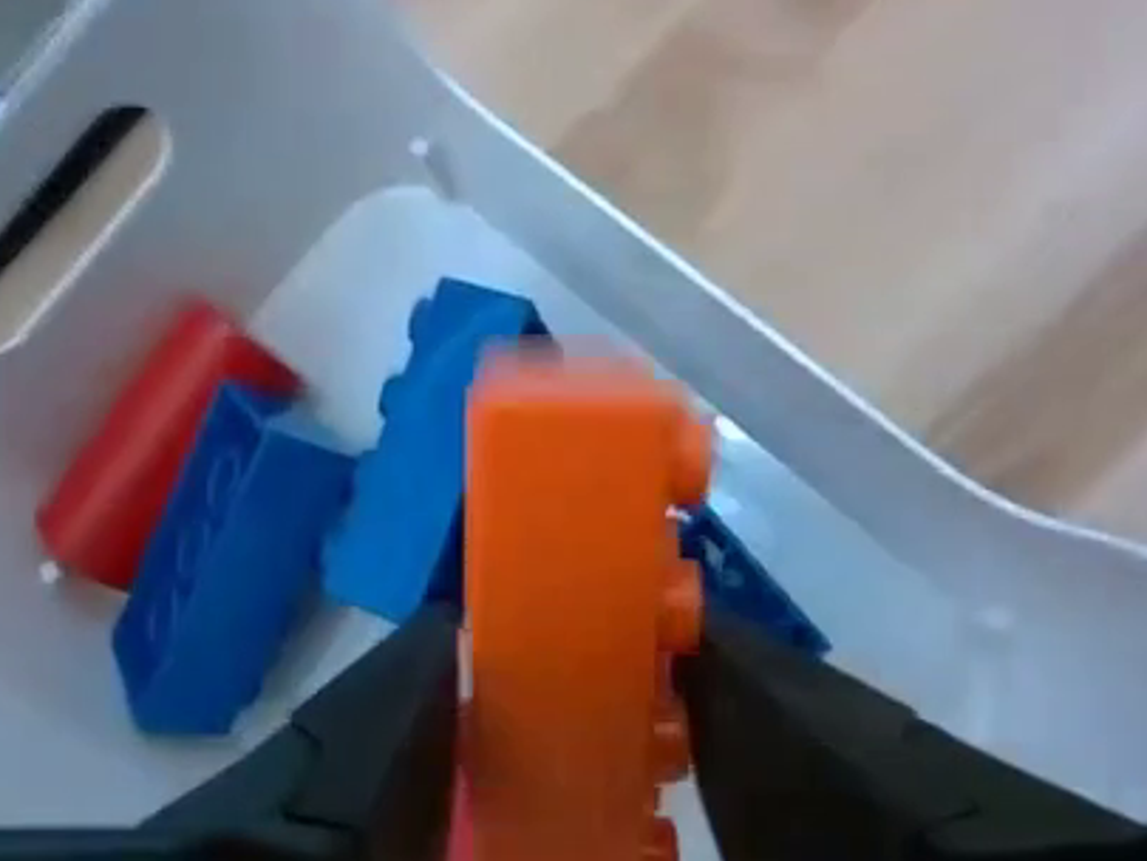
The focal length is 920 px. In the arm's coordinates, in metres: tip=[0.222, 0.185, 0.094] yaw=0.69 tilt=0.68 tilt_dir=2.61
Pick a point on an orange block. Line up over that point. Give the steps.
Orange block: at (565, 652)
Spot straight below the gripper: (566, 649)
Offset right in the picture ≈ 0.003 m
Offset up in the picture ≈ -0.003 m
Picture right, in the arm's axes = (cos(yaw), sin(yaw)) = (cos(0.69), sin(0.69)) = (0.771, 0.637)
Picture up, in the arm's axes = (-sin(yaw), cos(yaw)) = (-0.637, 0.771)
Move = offset right * picture right + offset up * picture up = 0.003 * (0.771, 0.637) + (-0.003) * (-0.637, 0.771) = (0.004, 0.000) m
New position = tip + move = (0.222, 0.185) + (0.004, 0.000) = (0.226, 0.185) m
Distance to move = sqrt(0.004^2 + 0.000^2) = 0.004 m
Lined up before the move (within 0.02 m)? 0.004 < 0.02, so yes
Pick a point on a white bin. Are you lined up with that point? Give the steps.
White bin: at (899, 525)
Spot straight below the gripper: (566, 649)
Offset right in the picture ≈ 0.051 m
Offset up in the picture ≈ 0.030 m
Picture right, in the arm's axes = (cos(yaw), sin(yaw)) = (cos(0.69), sin(0.69)) = (0.771, 0.637)
Picture up, in the arm's axes = (-sin(yaw), cos(yaw)) = (-0.637, 0.771)
Move = offset right * picture right + offset up * picture up = 0.051 * (0.771, 0.637) + 0.030 * (-0.637, 0.771) = (0.020, 0.056) m
New position = tip + move = (0.222, 0.185) + (0.020, 0.056) = (0.242, 0.241) m
Distance to move = sqrt(0.020^2 + 0.056^2) = 0.059 m
Lined up (within 0.02 m)? 0.059 >= 0.02, so no
